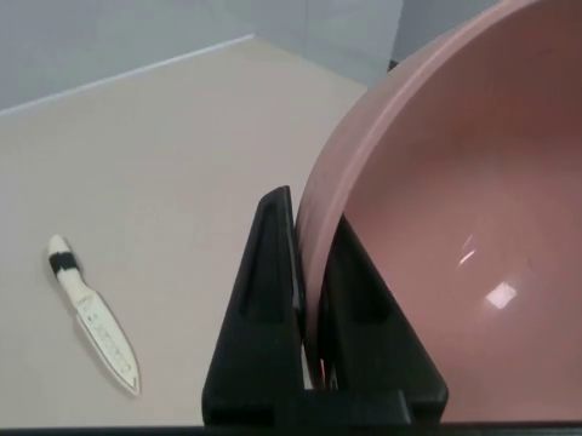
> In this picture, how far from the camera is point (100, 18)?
about 58.2cm
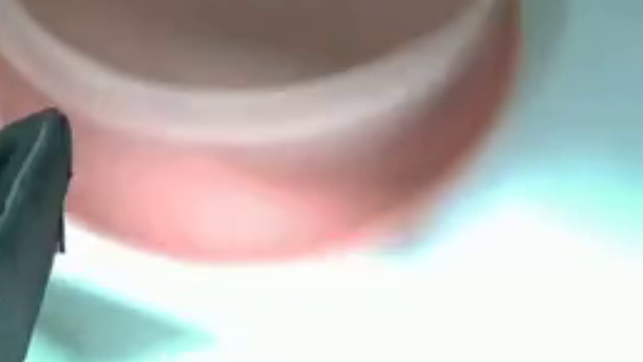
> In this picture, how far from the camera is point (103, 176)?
about 25.7cm
